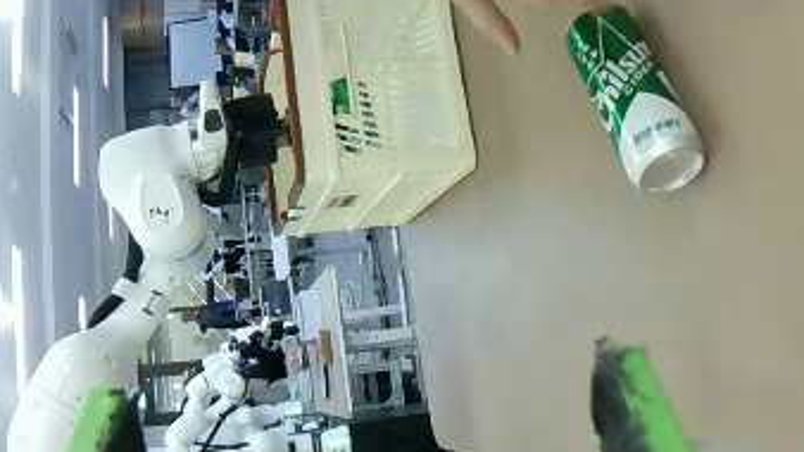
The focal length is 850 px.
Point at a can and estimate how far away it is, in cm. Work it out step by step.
Location: (645, 120)
Edges: (601, 116), (669, 82)
Apparent size = √((669 - 601)² + (116 - 82)²) = 76 px
True size ≈ 5.0 cm
Distance from the camera = focal length × true size / apparent size = 850 × 5.0 / 76 = 55.9 cm
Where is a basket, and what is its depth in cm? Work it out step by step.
Location: (365, 77)
Edges: (281, 107), (464, 94)
Apparent size = √((464 - 281)² + (107 - 94)²) = 183 px
True size ≈ 21.1 cm
Distance from the camera = focal length × true size / apparent size = 850 × 21.1 / 183 = 98.0 cm
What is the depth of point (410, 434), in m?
3.214
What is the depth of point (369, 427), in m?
3.187
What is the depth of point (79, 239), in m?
5.047
